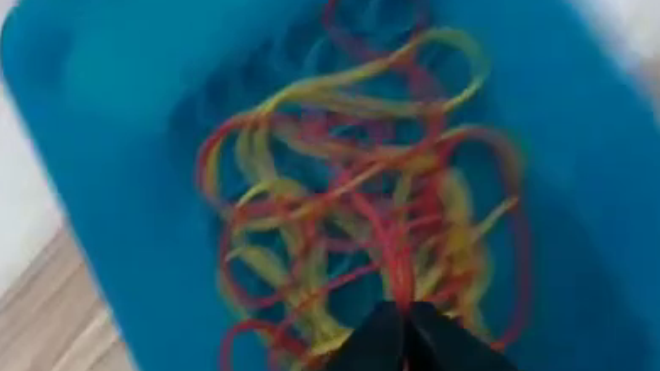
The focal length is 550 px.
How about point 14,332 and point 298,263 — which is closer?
point 298,263

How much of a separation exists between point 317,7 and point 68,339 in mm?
149

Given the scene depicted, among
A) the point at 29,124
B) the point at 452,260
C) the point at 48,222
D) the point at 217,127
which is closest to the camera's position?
the point at 29,124

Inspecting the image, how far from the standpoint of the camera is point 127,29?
17.2 cm

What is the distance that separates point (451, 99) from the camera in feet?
0.58

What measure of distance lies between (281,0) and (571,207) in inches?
4.62

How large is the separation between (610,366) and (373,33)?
132mm

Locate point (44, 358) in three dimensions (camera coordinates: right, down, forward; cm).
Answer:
(-10.5, 6.3, 20.1)

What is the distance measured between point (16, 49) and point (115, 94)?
0.03 meters

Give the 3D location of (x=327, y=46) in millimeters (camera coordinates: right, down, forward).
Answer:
(-1, -47, 192)

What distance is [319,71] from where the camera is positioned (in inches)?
7.47

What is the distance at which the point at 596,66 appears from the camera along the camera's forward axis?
18.1cm

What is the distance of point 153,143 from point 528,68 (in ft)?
0.42

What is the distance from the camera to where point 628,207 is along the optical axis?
0.17m

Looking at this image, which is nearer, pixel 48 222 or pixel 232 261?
pixel 232 261

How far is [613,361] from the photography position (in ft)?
0.52

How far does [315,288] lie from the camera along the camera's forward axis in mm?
173

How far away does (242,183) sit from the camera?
0.601ft

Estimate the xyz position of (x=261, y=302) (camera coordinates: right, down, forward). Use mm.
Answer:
(-22, 38, 176)

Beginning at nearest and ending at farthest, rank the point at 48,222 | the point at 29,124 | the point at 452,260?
the point at 29,124 → the point at 452,260 → the point at 48,222

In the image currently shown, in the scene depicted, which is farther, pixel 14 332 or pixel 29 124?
pixel 14 332

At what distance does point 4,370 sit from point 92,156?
10.0 centimetres

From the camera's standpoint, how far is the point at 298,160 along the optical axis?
181mm
